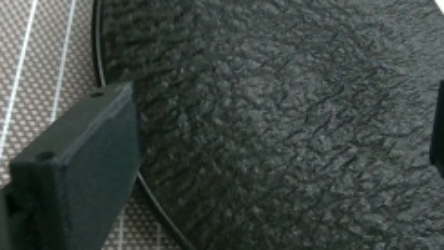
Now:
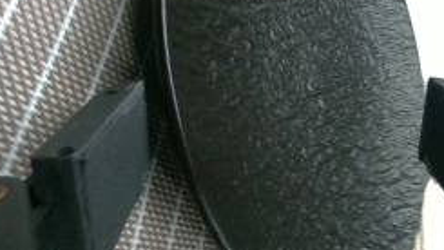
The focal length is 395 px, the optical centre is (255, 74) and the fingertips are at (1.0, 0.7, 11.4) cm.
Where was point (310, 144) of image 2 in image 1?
[326, 150]
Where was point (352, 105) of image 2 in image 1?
[374, 95]
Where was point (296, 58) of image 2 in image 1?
[287, 75]
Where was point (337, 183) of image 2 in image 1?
[372, 179]
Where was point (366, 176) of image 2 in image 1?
[410, 161]
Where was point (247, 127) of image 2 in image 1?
[239, 158]
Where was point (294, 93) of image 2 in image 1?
[292, 108]
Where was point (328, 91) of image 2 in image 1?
[338, 92]
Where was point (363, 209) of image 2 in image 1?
[412, 196]
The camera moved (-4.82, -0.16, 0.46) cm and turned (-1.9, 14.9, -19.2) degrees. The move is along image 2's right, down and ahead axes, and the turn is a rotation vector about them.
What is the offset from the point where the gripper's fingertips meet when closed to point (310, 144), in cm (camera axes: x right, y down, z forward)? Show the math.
In image 1: (326, 150)
Lens distortion: small
Corrected for the turn = (326, 150) rotated by (1.9, -14.9, 19.2) degrees = (198, 138)
Disparity in x = 198 - 310 = -112 px
Pixels from centre = 198 - 255 = -57 px
Depth = (focal length * move right - pixels from centre * move ahead) / disparity = (395 * (-4.82) - (-57) * 0.46) / (-112) = (-1903.9 - (-26.22)) / (-112) = -1877.68 / (-112) = 16.8 cm
Right of the camera = (x - centre x) * depth / focal length = (310 - 255) * 16.8 / 395 = 2.3 cm
Down from the camera = (y - centre y) * depth / focal length = (144 - 74) * 16.8 / 395 = 3.0 cm
Offset = (right, down, depth) - fingertips = (2.3, 3.0, 16.8) - (1.0, 0.7, 11.4) = (1.3, 2.3, 5.4) cm
Between the fingers? no
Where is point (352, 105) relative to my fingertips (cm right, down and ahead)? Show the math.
In image 1: (374, 95)
Lens distortion: small
Corrected for the turn = (374, 95) rotated by (1.9, -14.9, 19.2) degrees = (259, 101)
Disparity in x = 259 - 352 = -93 px
Pixels from centre = 259 - 255 = 4 px
Depth = (focal length * move right - pixels from centre * move ahead) / disparity = (395 * (-4.82) - 4 * 0.46) / (-93) = (-1903.9 - 1.84) / (-93) = -1905.74 / (-93) = 20.5 cm
Right of the camera = (x - centre x) * depth / focal length = (352 - 255) * 20.5 / 395 = 5.0 cm
Down from the camera = (y - centre y) * depth / focal length = (105 - 74) * 20.5 / 395 = 1.6 cm
Offset = (right, down, depth) - fingertips = (5.0, 1.6, 20.5) - (1.0, 0.7, 11.4) = (4.0, 0.9, 9.1) cm
Between the fingers? no
